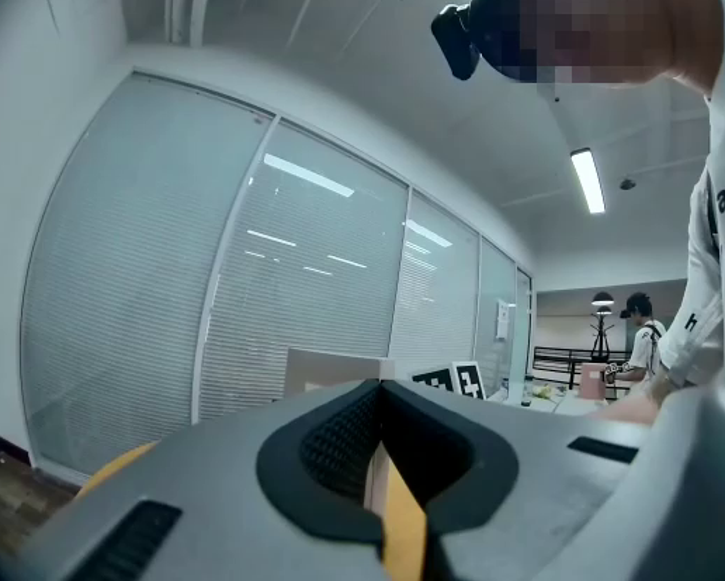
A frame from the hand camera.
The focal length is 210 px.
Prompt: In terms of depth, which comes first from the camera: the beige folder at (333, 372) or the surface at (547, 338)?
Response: The beige folder at (333, 372) is closest.

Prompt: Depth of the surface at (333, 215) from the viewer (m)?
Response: It's 1.24 m away.

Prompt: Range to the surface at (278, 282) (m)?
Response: The depth is 1.08 m.

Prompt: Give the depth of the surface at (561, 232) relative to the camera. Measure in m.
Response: Roughly 2.81 m.

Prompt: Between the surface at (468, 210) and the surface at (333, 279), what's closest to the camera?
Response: The surface at (333, 279) is closest.

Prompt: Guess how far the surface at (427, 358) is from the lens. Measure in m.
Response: 1.64 m or so.

